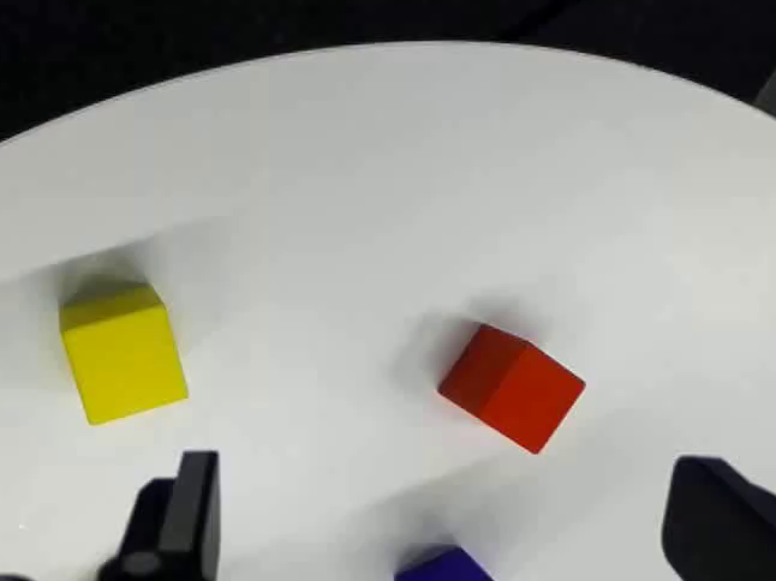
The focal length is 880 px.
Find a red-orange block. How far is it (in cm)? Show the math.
Pixel: (509, 383)
Opposite edges: (462, 353), (561, 419)
Size in the image = √((561 - 462)² + (419 - 353)²) = 119 px
Physical size ≈ 6.4 cm
Distance = focal length · physical size / size in the image = 880 · 6.4 / 119 = 47.3 cm
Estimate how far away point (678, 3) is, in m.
1.332
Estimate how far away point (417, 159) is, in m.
0.461
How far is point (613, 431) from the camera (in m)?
0.548
